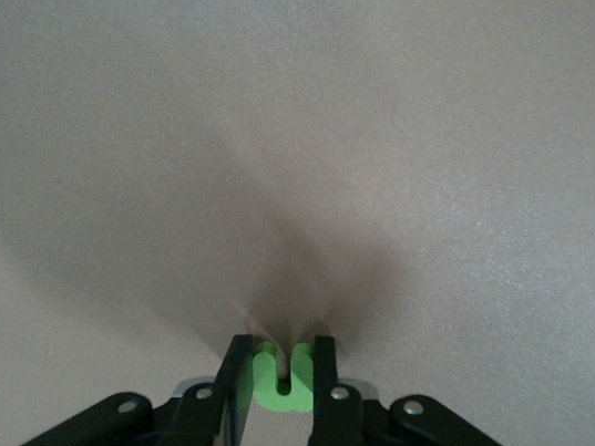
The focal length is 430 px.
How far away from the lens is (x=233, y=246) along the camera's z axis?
0.155m

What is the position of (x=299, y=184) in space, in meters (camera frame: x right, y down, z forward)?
(0.001, -0.013, 0.147)

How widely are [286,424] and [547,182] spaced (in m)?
0.130

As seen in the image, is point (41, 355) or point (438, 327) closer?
point (438, 327)

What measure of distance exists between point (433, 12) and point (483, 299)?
0.318ft

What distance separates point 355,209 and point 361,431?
72 mm

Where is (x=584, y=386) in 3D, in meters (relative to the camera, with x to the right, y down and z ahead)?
(0.103, 0.059, 0.152)

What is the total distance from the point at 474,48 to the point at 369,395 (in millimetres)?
123

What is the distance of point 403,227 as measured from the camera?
0.146 m

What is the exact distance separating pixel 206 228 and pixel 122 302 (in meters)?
0.046

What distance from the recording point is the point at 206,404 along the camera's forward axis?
114mm

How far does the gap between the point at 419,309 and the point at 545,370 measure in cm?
5.1

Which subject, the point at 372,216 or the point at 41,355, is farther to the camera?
the point at 41,355

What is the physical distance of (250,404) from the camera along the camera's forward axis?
0.169 m

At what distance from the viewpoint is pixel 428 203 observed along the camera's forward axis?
0.471 ft

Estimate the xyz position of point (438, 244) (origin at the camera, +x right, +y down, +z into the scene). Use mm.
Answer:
(48, 7, 146)

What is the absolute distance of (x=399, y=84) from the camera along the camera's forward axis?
0.136 metres

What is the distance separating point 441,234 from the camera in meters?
0.145

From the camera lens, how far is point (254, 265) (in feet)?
0.510

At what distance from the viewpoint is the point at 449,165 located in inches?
5.51
